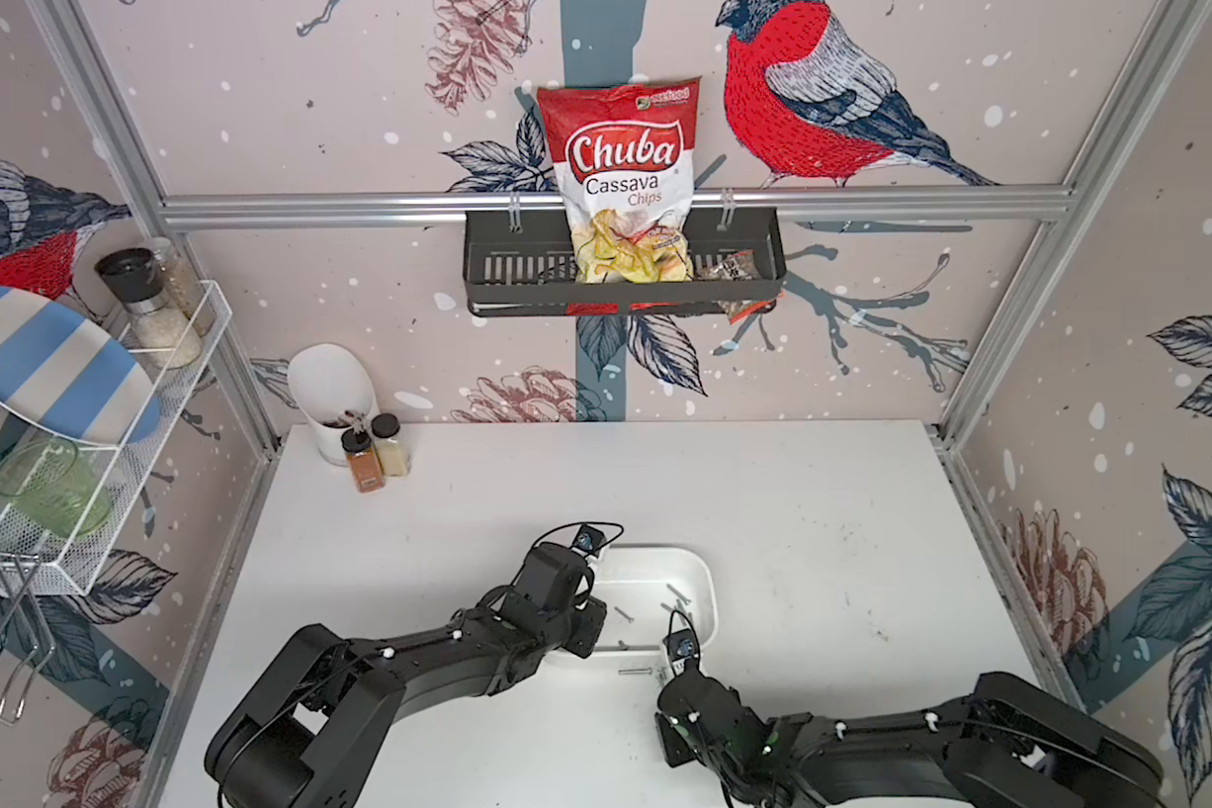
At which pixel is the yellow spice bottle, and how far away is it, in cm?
(389, 442), 112.2 cm
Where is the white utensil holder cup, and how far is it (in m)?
(330, 385), 1.129 m
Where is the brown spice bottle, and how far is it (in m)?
(368, 473), 1.129 m
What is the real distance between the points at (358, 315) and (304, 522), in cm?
33.4
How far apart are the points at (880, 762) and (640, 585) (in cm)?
51.2
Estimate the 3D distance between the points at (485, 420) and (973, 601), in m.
0.816
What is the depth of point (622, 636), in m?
0.985
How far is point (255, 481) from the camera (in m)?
1.247
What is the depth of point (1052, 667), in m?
1.011
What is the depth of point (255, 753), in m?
0.464
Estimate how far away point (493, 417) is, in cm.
126.5
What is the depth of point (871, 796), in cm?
58.7
